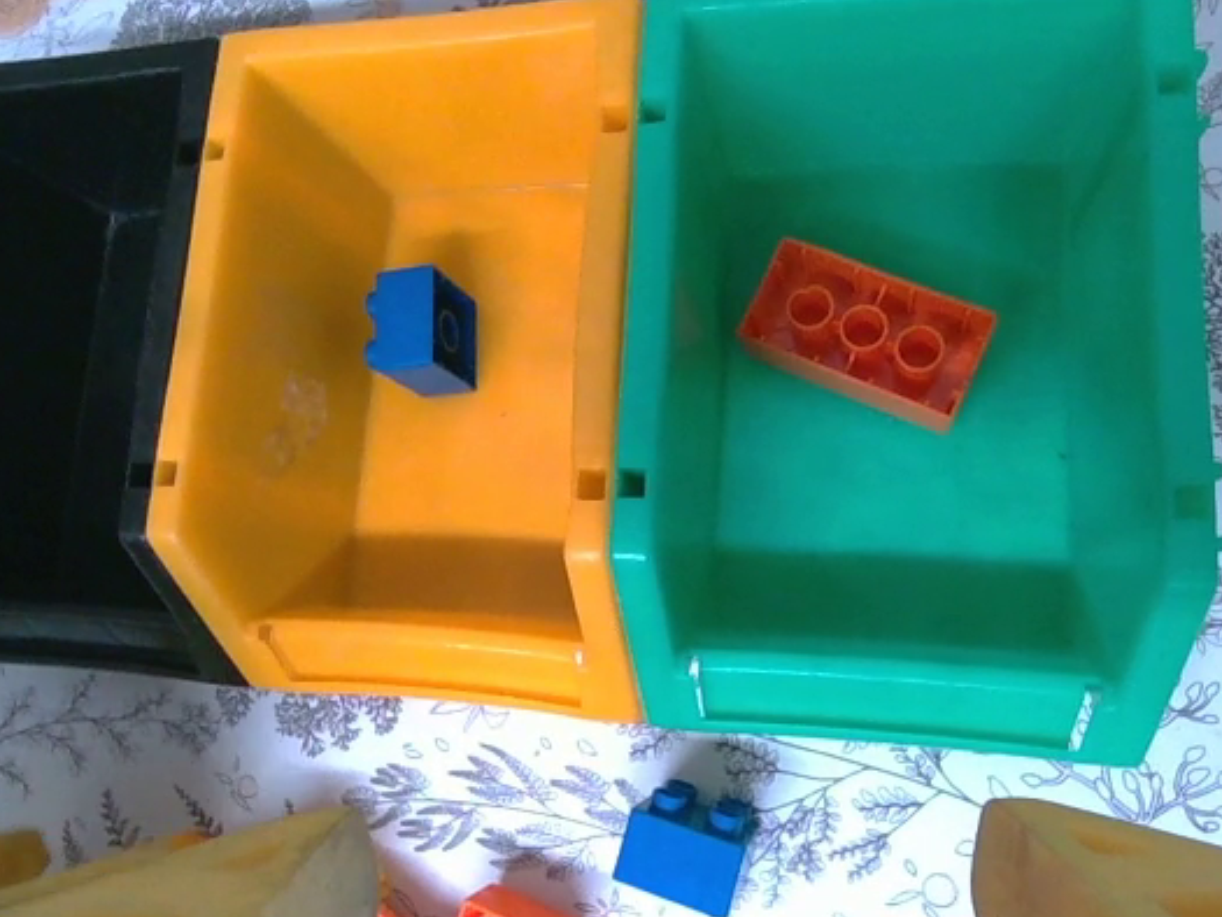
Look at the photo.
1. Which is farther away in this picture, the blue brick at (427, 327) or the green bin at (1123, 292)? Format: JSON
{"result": "blue brick"}
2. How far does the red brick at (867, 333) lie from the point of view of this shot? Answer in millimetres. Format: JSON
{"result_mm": 253}
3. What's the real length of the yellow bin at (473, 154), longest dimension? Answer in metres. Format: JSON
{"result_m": 0.180}
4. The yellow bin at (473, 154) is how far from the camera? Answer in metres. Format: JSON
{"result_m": 0.281}
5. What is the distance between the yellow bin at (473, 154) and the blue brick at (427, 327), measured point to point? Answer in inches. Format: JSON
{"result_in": 2.3}
